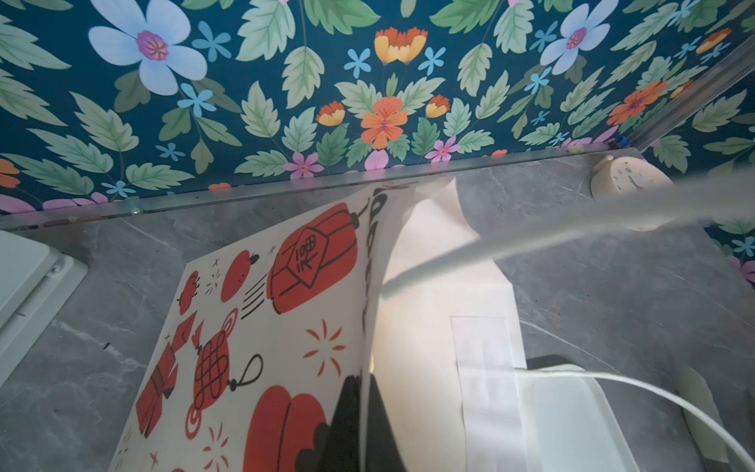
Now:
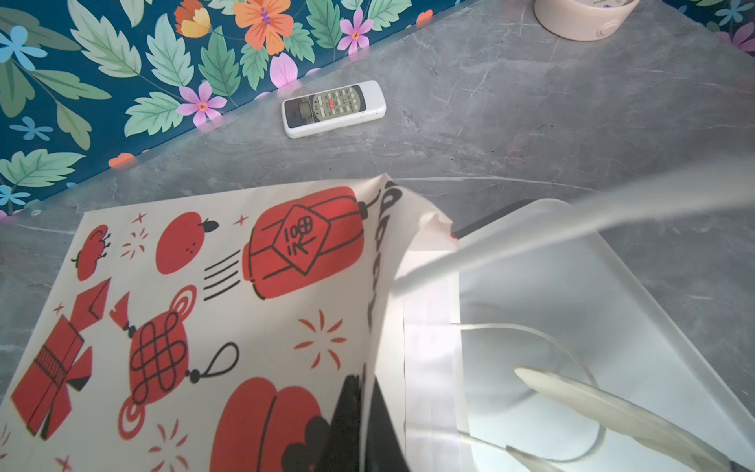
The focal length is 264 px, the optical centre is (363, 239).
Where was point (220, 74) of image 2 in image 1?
[329, 151]
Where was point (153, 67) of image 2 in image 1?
[284, 135]
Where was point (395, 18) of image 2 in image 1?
[478, 148]
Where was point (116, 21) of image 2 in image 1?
[278, 102]
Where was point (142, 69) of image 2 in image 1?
[275, 134]
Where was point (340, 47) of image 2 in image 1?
[427, 156]
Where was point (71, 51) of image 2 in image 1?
[233, 112]
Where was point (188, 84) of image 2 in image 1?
[302, 151]
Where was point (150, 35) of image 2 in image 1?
[295, 116]
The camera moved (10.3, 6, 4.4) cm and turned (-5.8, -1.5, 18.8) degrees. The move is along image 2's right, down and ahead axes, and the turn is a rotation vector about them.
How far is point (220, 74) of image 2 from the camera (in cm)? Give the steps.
In image 1: (329, 151)
Lens distortion: small, but non-square pixels can throw off triangulation
Depth by eye: about 34.9 cm
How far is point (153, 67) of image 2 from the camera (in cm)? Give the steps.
In image 1: (284, 135)
Lens distortion: small, but non-square pixels can throw off triangulation
Depth by eye: about 30.8 cm
